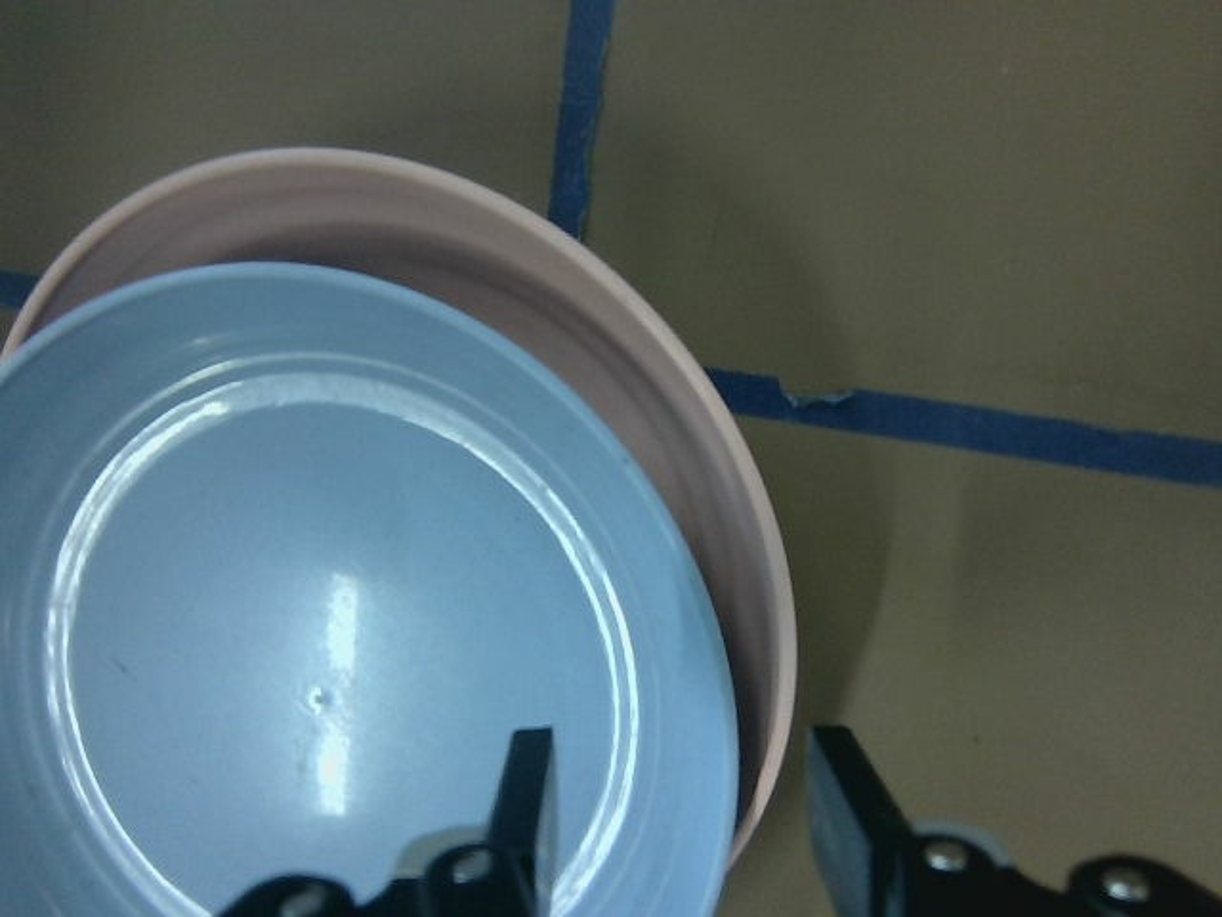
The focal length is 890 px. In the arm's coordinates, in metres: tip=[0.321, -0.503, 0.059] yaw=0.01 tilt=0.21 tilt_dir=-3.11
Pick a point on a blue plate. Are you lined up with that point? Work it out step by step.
Blue plate: at (325, 545)
Spot straight below the gripper: (694, 732)
Gap right in the picture ≈ -0.093 m
Gap up in the picture ≈ 0.032 m
Picture right, in the arm's axes = (cos(yaw), sin(yaw)) = (cos(0.01), sin(0.01)) = (1.000, 0.010)
Picture up, in the arm's axes = (-sin(yaw), cos(yaw)) = (-0.010, 1.000)
Move = gap right × picture right + gap up × picture up = -0.093 × (1.000, 0.010) + 0.032 × (-0.010, 1.000) = (-0.093, 0.031) m
Goal = tip + move = (0.321, -0.503) + (-0.093, 0.031) = (0.228, -0.472) m
Length of the move = √((-0.093)² + 0.031²) = 0.098 m
Lined up (within 0.02 m)? 0.098 ≥ 0.02, so no
